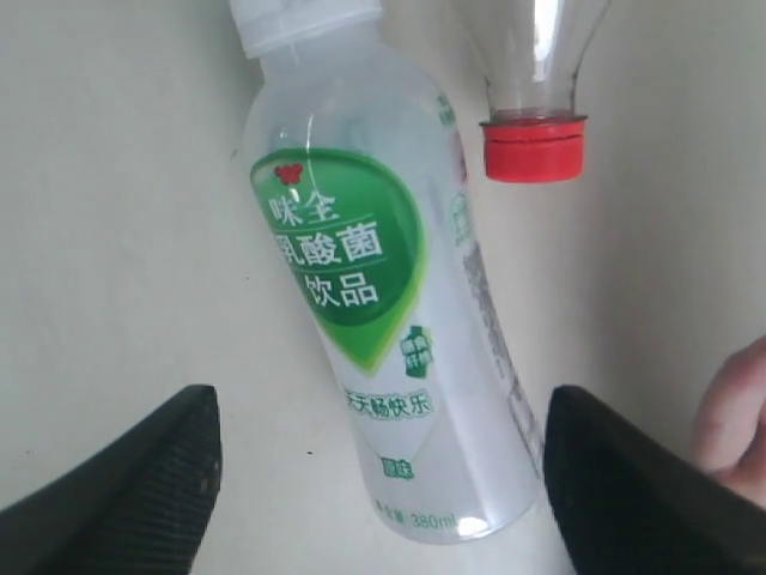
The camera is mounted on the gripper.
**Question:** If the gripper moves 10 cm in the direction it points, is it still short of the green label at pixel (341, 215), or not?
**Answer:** no

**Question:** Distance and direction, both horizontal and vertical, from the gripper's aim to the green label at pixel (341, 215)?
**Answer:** 0.9 cm to the left, 3.1 cm up

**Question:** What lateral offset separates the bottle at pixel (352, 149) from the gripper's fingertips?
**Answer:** 0.6 cm to the left

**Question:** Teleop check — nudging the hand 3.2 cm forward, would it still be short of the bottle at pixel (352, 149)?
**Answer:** yes

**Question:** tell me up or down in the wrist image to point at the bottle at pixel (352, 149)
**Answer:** up

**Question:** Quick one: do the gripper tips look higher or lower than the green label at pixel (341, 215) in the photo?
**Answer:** lower

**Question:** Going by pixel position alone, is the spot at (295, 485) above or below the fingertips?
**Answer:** below

